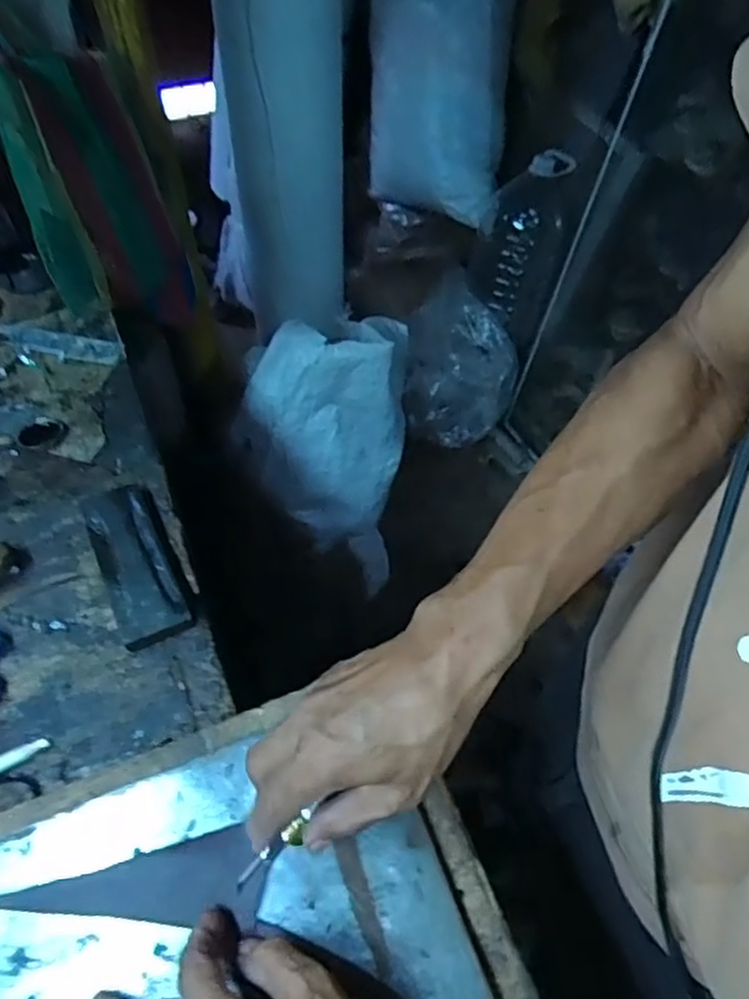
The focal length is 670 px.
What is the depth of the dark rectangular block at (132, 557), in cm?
54.0
